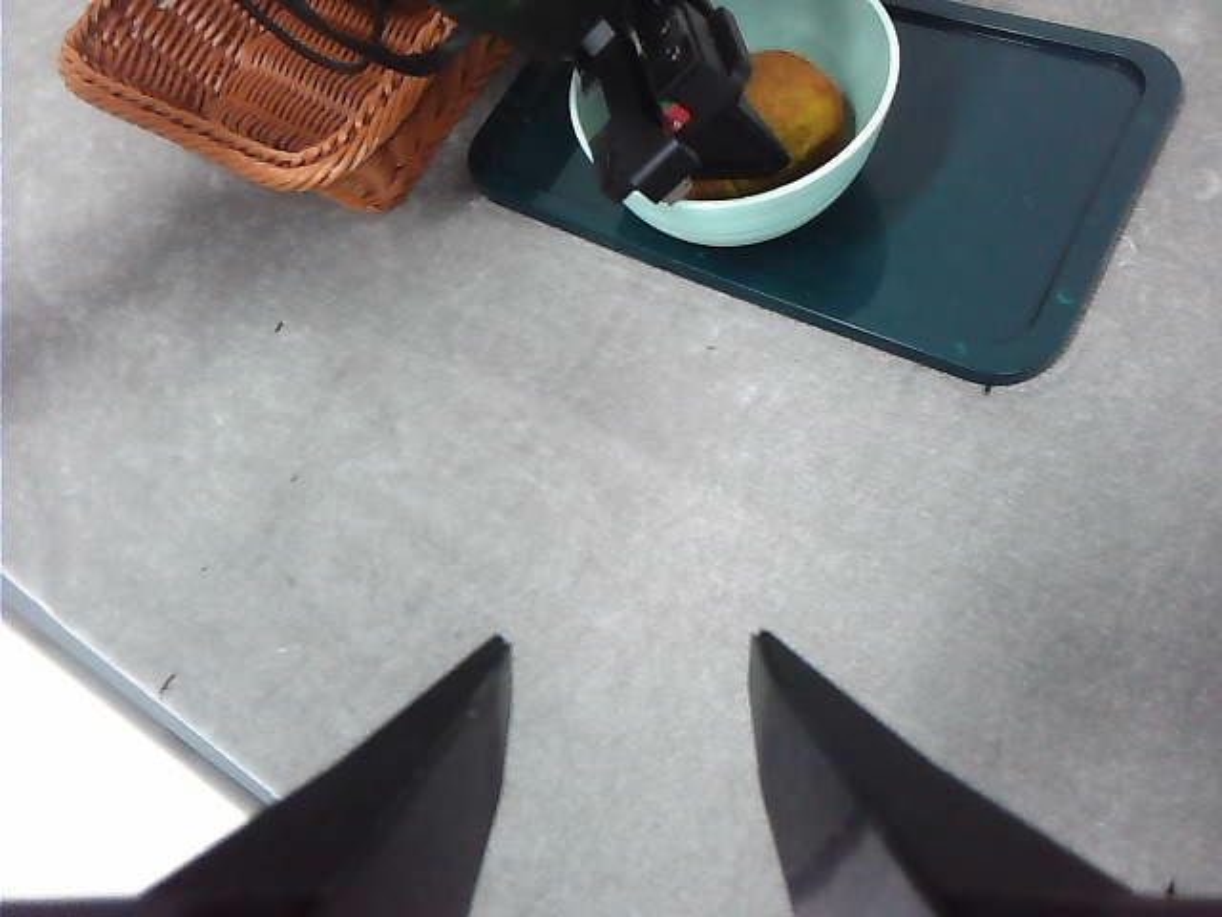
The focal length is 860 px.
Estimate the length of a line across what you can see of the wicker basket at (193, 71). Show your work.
Physical span ≈ 17.8 cm
Opposite edges: (62, 71), (452, 127)
Span in the image = √((452 - 62)² + (127 - 71)²) = 394 px
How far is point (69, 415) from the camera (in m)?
0.398
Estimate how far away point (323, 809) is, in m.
0.078
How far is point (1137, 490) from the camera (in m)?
0.290
